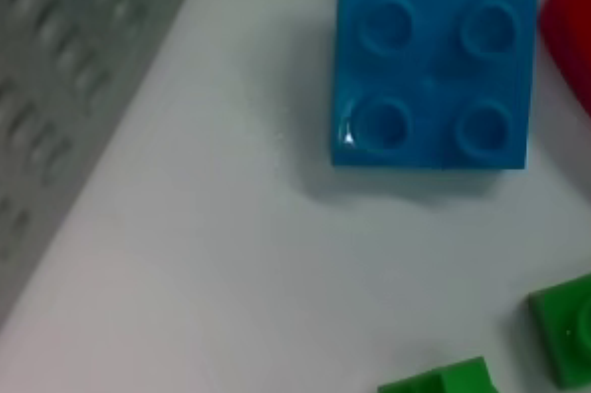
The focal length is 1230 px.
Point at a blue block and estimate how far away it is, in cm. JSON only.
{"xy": [432, 81], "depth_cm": 18.8}
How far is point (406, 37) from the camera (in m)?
0.186
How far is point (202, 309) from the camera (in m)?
0.189
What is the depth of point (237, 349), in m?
0.188
